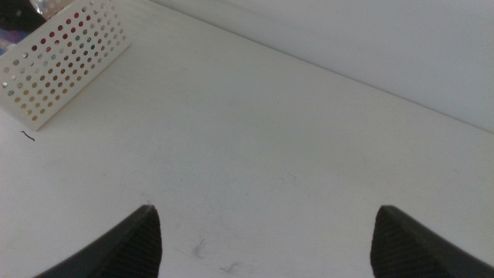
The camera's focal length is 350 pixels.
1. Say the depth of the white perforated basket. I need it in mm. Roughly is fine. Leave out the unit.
531
